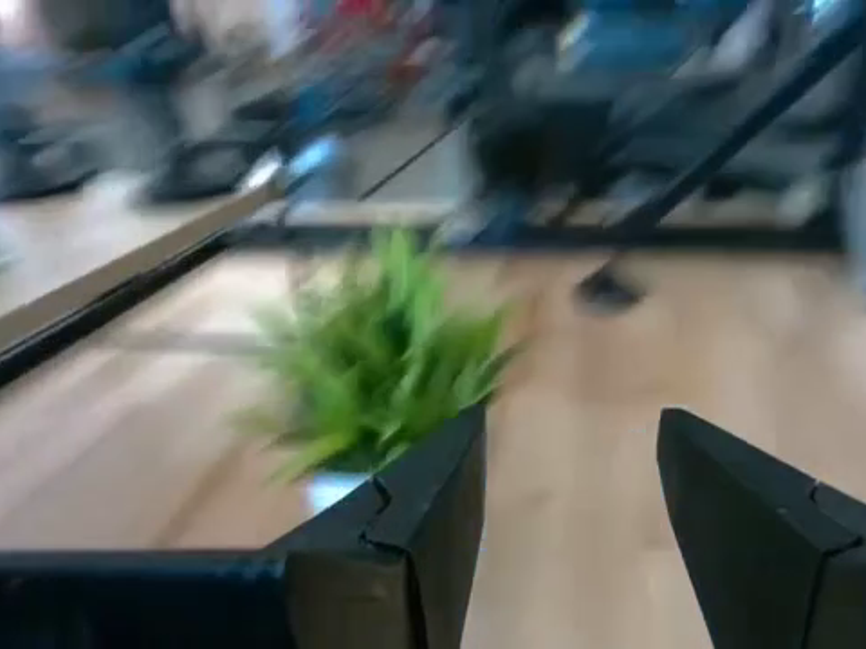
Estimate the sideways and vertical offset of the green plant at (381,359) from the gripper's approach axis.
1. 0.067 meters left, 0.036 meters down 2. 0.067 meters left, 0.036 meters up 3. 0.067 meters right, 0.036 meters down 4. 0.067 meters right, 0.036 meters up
1.
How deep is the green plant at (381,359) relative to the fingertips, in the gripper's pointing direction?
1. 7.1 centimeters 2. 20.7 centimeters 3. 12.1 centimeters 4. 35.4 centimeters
3.
